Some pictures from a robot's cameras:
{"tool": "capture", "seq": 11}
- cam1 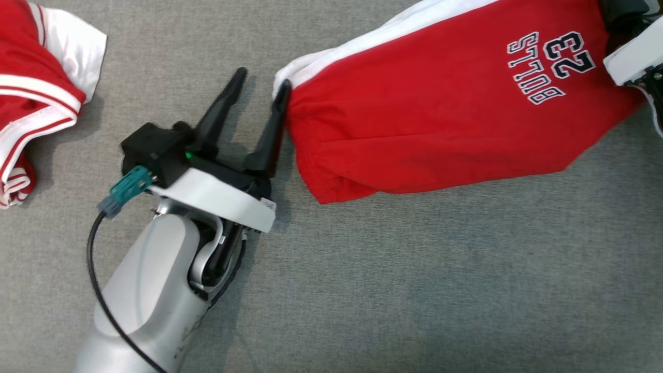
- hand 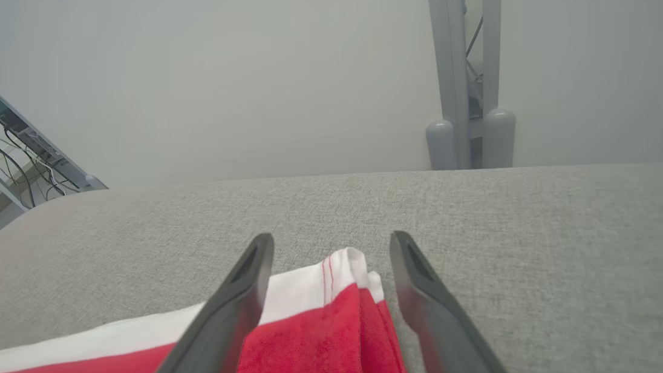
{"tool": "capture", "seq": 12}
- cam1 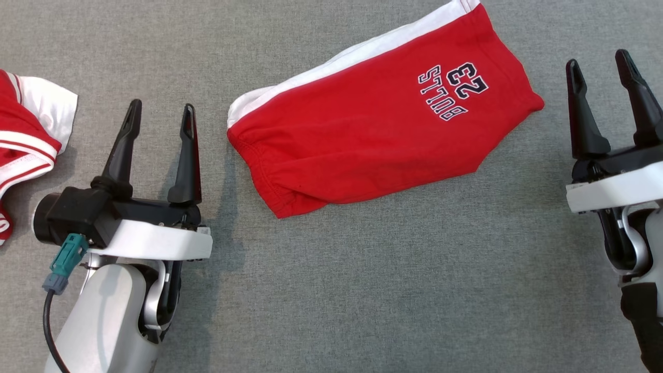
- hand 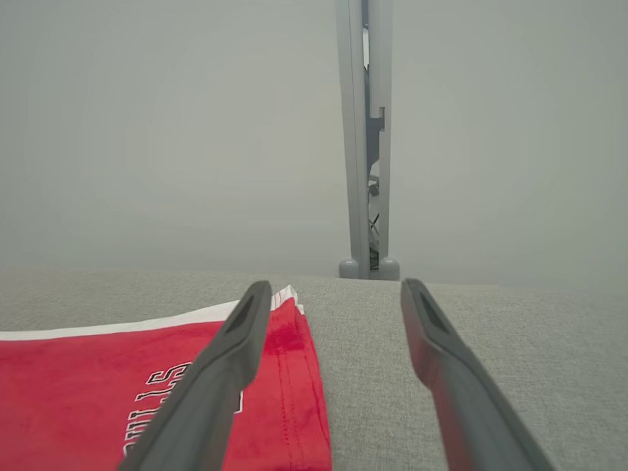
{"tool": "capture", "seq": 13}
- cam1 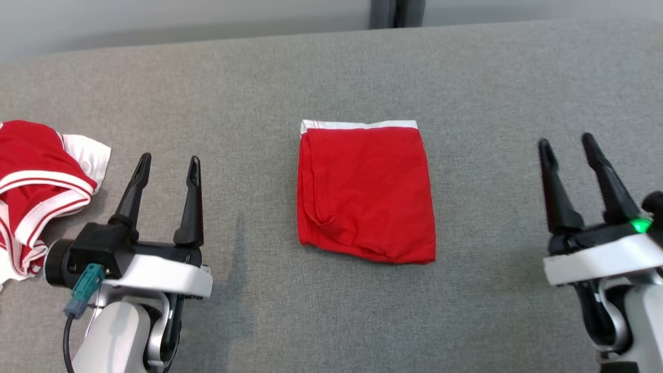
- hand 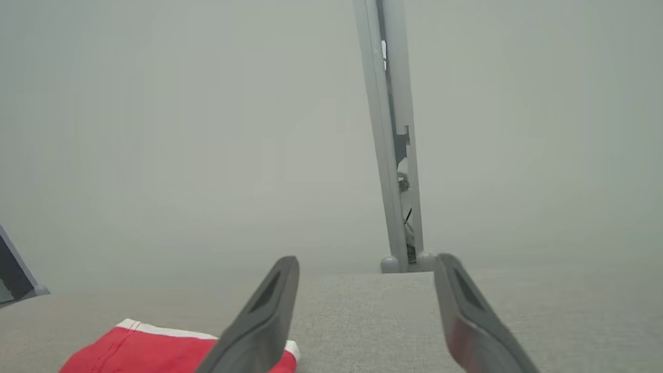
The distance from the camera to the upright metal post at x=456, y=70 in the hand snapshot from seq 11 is 37.9 cm.
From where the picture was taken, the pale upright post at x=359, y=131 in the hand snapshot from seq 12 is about 53.2 cm away.
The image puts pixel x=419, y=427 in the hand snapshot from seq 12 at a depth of 15.8 cm.
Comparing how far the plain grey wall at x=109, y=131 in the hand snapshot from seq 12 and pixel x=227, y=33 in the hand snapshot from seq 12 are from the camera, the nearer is pixel x=227, y=33 in the hand snapshot from seq 12.
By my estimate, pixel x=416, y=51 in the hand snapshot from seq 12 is 46.7 cm from the camera.
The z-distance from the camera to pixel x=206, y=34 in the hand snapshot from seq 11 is 44.4 cm.
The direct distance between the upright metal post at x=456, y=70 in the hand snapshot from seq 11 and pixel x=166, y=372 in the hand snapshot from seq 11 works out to 41.3 cm.
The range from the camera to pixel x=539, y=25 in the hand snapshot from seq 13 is 52.3 cm.
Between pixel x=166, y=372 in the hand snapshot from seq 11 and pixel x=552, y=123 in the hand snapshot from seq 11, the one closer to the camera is pixel x=166, y=372 in the hand snapshot from seq 11.
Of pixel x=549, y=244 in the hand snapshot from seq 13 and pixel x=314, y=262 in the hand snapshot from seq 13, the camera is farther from pixel x=314, y=262 in the hand snapshot from seq 13.
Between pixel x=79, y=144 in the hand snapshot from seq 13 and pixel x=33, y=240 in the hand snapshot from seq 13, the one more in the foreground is pixel x=79, y=144 in the hand snapshot from seq 13.
